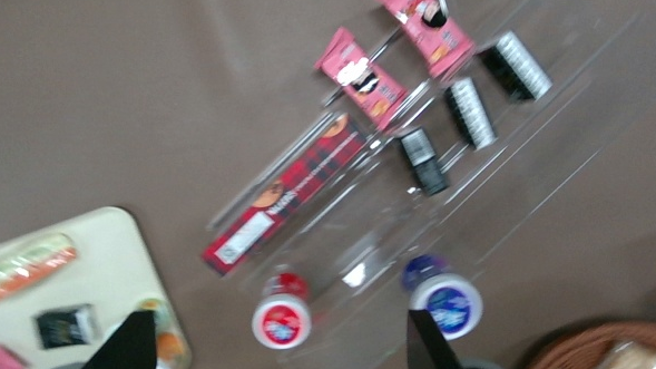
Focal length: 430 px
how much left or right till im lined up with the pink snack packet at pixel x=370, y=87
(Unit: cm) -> right 7.7 centimetres
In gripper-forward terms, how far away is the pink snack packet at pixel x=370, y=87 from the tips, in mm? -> 378 millimetres
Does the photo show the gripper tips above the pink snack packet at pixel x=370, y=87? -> no
